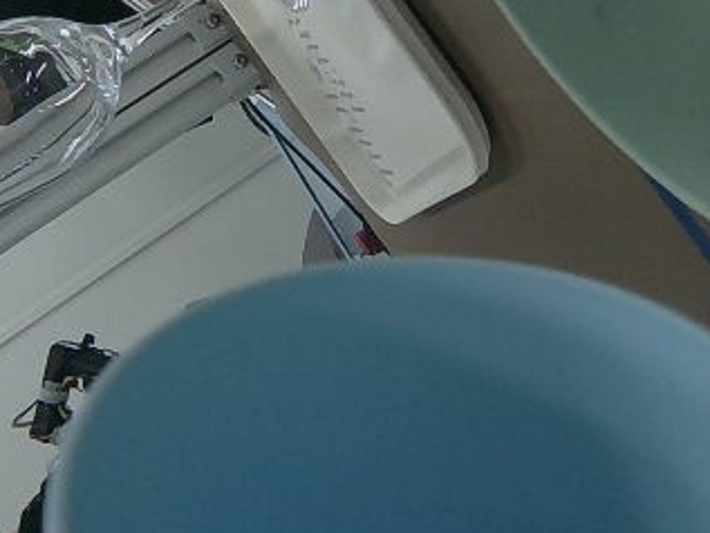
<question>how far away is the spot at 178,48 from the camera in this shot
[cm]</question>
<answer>It's about 67.3 centimetres away.</answer>
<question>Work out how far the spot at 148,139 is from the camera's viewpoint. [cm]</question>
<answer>Roughly 67.3 centimetres.</answer>
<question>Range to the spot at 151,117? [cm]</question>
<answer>It's roughly 67.2 centimetres from the lens.</answer>
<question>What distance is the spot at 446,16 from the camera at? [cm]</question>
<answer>Close to 36.7 centimetres.</answer>
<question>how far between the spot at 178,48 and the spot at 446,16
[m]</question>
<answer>It's about 0.344 metres.</answer>
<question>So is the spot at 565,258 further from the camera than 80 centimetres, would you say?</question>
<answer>No.</answer>
